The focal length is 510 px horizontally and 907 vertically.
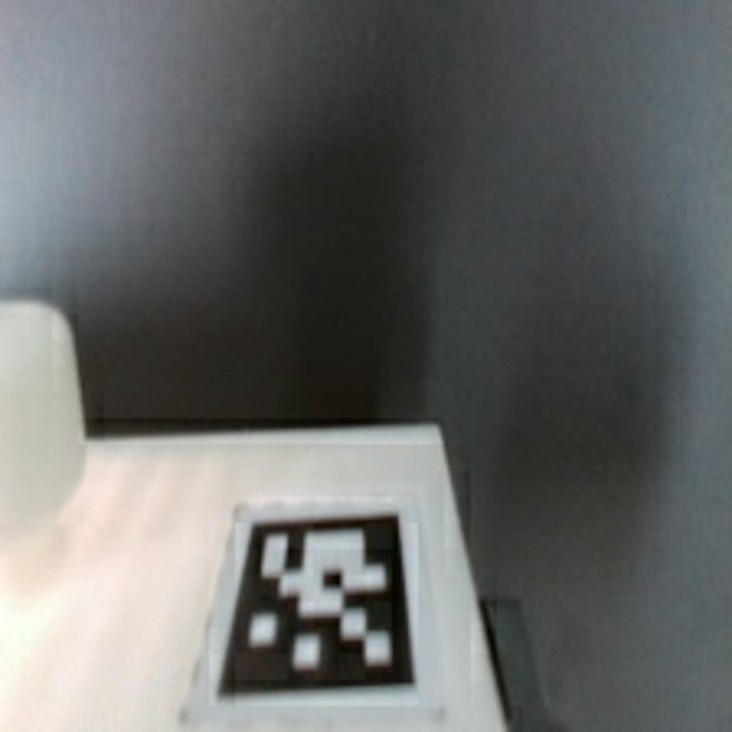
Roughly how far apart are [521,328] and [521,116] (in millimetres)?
22

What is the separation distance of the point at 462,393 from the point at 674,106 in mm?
46

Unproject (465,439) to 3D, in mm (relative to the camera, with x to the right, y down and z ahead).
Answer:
(18, 9, 101)

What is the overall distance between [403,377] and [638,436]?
46 mm

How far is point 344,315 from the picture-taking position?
3.79 inches

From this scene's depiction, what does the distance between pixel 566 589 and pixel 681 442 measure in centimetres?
2.7

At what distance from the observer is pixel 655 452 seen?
0.10 metres

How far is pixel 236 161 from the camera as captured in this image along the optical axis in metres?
0.09

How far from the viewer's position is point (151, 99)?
90 millimetres

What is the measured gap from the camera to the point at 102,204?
0.305 ft

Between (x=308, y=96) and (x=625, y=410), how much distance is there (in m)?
0.07

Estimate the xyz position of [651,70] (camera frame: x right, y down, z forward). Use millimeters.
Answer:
(48, -28, 89)

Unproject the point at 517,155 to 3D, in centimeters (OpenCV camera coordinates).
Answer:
(2.6, -2.0, 9.1)

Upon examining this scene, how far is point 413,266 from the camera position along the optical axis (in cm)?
9.4

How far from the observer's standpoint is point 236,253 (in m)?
0.09

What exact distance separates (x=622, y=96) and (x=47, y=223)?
0.337 feet

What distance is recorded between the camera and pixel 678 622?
0.11 metres

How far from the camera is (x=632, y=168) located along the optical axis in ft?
0.30
